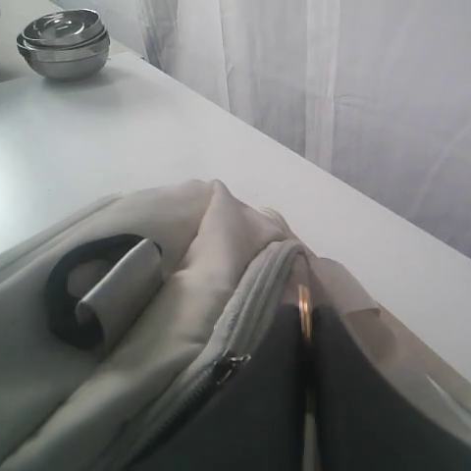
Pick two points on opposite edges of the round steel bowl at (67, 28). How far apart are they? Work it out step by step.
Real size: about 13.0 cm
Edges: (23, 36), (101, 23)
Apparent size = sqrt((101 - 23)^2 + (36 - 23)^2) = 79 px
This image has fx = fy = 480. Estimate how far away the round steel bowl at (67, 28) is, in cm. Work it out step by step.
Depth = focal length * real size / apparent size = 480 * 13.0 / 79 = 79.0 cm
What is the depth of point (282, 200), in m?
0.589
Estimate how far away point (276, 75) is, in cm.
78.4
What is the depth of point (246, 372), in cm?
8.7
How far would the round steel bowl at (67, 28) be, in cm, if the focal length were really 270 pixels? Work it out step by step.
Depth = focal length * real size / apparent size = 270 * 13.0 / 79 = 44.4 cm
